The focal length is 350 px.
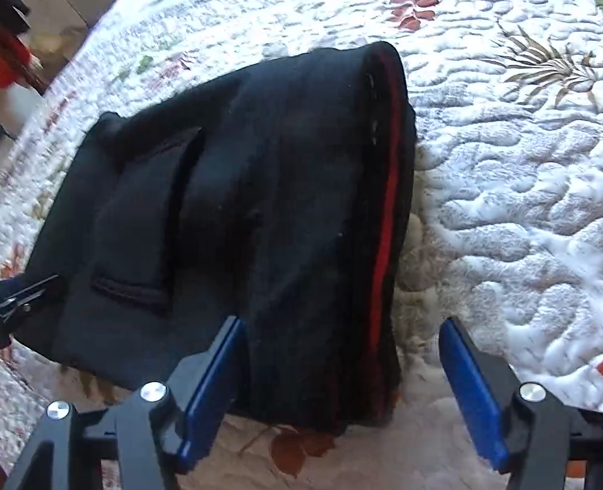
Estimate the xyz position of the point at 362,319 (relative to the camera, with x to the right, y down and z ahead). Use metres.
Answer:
(0.019, 0.024, 0.112)

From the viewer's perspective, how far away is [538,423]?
5.6cm

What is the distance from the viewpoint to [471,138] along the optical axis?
0.17 meters

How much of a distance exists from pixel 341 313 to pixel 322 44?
0.25 m

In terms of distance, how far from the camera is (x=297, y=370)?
4.30 inches

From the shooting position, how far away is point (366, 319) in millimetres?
112

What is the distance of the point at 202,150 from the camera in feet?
0.57

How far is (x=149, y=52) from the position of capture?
1.463 ft

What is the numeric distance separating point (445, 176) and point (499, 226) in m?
0.04

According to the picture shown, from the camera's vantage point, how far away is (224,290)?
14.9cm

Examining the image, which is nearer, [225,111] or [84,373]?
[225,111]

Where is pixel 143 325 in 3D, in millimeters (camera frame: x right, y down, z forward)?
(-83, 41, 167)

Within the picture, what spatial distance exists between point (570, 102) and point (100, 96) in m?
0.56

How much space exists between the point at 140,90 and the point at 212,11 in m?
0.18

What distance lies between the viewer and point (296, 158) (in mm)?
123

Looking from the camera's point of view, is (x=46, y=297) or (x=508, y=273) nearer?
(x=508, y=273)

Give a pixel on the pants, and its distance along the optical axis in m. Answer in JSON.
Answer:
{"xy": [252, 216], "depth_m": 0.135}

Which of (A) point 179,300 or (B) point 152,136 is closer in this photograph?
(A) point 179,300

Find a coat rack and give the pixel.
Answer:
(1, 38)
